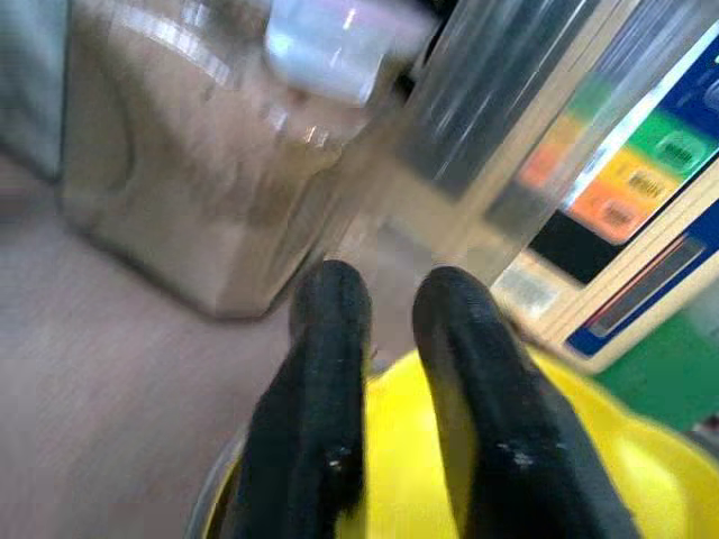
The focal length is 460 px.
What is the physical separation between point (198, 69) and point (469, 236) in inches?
6.31

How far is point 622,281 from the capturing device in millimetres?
236

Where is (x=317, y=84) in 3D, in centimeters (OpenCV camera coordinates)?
(-1.3, -5.6, 13.7)

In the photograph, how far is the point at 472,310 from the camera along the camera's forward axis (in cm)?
8.1

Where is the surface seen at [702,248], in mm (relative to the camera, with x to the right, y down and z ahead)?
(164, -9, 214)

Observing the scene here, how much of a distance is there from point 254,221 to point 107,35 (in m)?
0.075

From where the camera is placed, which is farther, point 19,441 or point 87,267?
point 87,267

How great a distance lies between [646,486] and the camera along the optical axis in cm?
16.5

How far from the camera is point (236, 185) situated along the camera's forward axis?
0.152 meters

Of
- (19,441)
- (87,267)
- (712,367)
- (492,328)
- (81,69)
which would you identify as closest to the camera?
(492,328)

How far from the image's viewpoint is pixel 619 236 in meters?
0.227

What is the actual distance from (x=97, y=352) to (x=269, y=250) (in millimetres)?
75

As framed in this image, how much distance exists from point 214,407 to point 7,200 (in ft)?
0.437

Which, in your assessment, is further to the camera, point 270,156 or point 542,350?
point 542,350

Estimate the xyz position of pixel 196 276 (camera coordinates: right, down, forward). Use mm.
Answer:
(-68, 4, 184)

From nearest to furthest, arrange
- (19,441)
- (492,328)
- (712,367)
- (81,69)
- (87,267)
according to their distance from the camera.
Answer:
(492,328)
(19,441)
(81,69)
(87,267)
(712,367)

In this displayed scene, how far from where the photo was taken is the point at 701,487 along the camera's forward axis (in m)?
0.159

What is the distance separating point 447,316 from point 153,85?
124mm

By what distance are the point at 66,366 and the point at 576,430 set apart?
0.167 meters

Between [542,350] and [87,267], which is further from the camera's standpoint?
[542,350]

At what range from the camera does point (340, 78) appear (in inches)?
5.43

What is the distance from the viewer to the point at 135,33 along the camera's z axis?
140 millimetres

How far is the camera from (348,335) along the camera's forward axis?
0.238 feet
